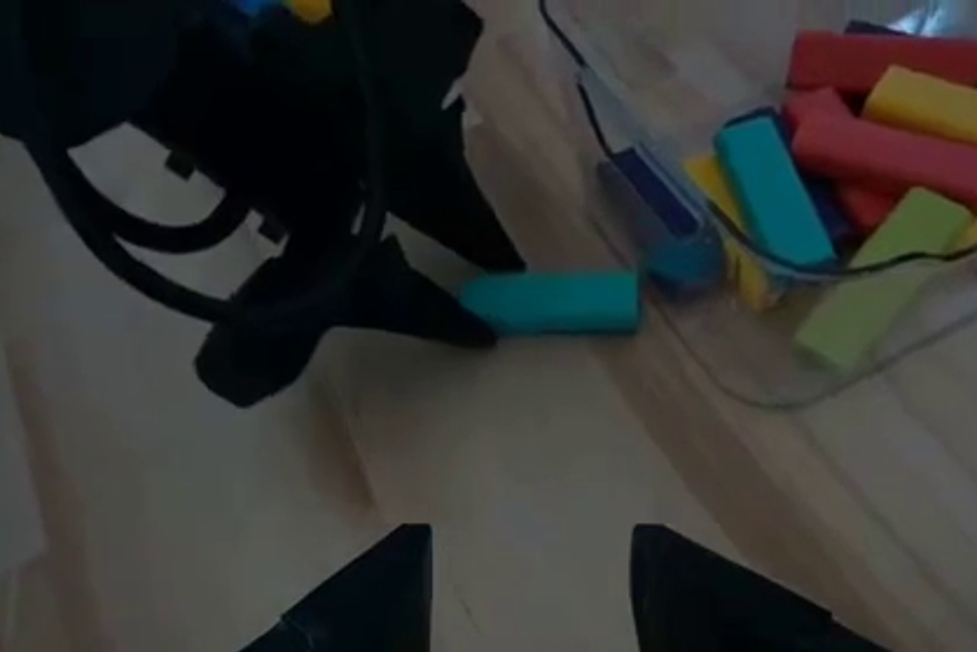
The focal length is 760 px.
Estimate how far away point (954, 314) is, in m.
0.299
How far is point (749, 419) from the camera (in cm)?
29.7
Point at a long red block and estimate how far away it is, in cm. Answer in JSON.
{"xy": [849, 150], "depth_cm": 30.3}
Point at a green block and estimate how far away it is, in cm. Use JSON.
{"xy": [865, 302], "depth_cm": 28.5}
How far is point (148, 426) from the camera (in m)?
0.351
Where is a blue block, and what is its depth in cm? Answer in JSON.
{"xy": [781, 220], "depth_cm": 29.3}
